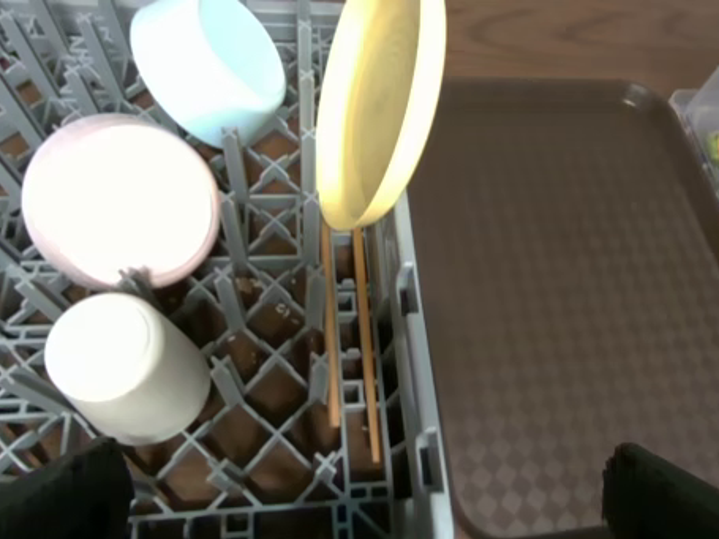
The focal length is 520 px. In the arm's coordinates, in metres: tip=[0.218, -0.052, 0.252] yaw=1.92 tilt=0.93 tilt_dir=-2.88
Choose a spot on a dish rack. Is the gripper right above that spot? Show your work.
Dish rack: at (266, 495)
Where the gripper would land: (314, 519)
Gap right in the picture ~ -0.031 m
Gap up in the picture ~ 0.014 m
Picture right, in the arm's axes = (cos(yaw), sin(yaw)) = (cos(1.92), sin(1.92)) = (-0.342, 0.940)
Picture up, in the arm's axes = (-sin(yaw), cos(yaw)) = (-0.940, -0.342)
Move = gap right * picture right + gap up * picture up = -0.031 * (-0.342, 0.940) + 0.014 * (-0.940, -0.342) = (-0.003, -0.034) m
Goal = tip + move = (0.218, -0.052) + (-0.003, -0.034) = (0.215, -0.086) m
Distance to move = sqrt((-0.003)**2 + (-0.034)**2) = 0.034 m
Lined up (within 0.02 m)? 0.034 >= 0.02, so no
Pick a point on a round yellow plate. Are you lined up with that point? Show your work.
Round yellow plate: at (386, 57)
Where the gripper would land: (314, 519)
Gap right in the picture ~ 0.027 m
Gap up in the picture ~ 0.279 m
Picture right, in the arm's axes = (cos(yaw), sin(yaw)) = (cos(1.92), sin(1.92)) = (-0.342, 0.940)
Picture up, in the arm's axes = (-sin(yaw), cos(yaw)) = (-0.940, -0.342)
Move = gap right * picture right + gap up * picture up = 0.027 * (-0.342, 0.940) + 0.279 * (-0.940, -0.342) = (-0.271, -0.070) m
Goal = tip + move = (0.218, -0.052) + (-0.271, -0.070) = (-0.053, -0.122) m
Distance to move = sqrt((-0.271)**2 + (-0.070)**2) = 0.280 m
Lined up (within 0.02 m)? 0.280 >= 0.02, so no
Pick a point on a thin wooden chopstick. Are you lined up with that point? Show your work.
Thin wooden chopstick: at (365, 302)
Where the gripper would land: (314, 519)
Gap right in the picture ~ 0.028 m
Gap up in the picture ~ 0.144 m
Picture right, in the arm's axes = (cos(yaw), sin(yaw)) = (cos(1.92), sin(1.92)) = (-0.342, 0.940)
Picture up, in the arm's axes = (-sin(yaw), cos(yaw)) = (-0.940, -0.342)
Move = gap right * picture right + gap up * picture up = 0.028 * (-0.342, 0.940) + 0.144 * (-0.940, -0.342) = (-0.145, -0.023) m
Goal = tip + move = (0.218, -0.052) + (-0.145, -0.023) = (0.073, -0.075) m
Distance to move = sqrt((-0.145)**2 + (-0.023)**2) = 0.147 m
Lined up (within 0.02 m)? 0.147 >= 0.02, so no
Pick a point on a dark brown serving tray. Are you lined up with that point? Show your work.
Dark brown serving tray: at (607, 345)
Where the gripper would land: (314, 519)
Gap right in the picture ~ 0.224 m
Gap up in the picture ~ 0.129 m
Picture right, in the arm's axes = (cos(yaw), sin(yaw)) = (cos(1.92), sin(1.92)) = (-0.342, 0.940)
Picture up, in the arm's axes = (-sin(yaw), cos(yaw)) = (-0.940, -0.342)
Move = gap right * picture right + gap up * picture up = 0.224 * (-0.342, 0.940) + 0.129 * (-0.940, -0.342) = (-0.198, 0.166) m
Goal = tip + move = (0.218, -0.052) + (-0.198, 0.166) = (0.020, 0.114) m
Distance to move = sqrt((-0.198)**2 + 0.166**2) = 0.258 m
Lined up (within 0.02 m)? 0.258 >= 0.02, so no
